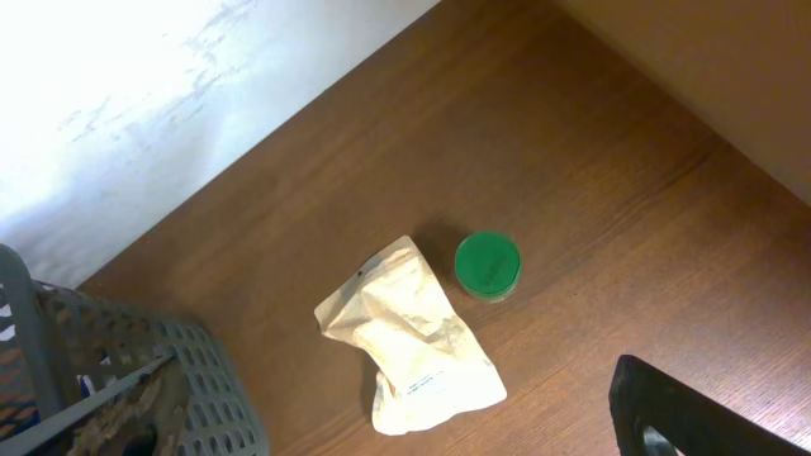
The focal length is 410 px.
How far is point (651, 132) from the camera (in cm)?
49.6
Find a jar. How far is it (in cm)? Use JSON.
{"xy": [488, 265], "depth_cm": 41.4}
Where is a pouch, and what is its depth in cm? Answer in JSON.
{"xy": [412, 342], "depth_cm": 44.9}
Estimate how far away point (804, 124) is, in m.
0.392
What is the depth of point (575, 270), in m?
0.472
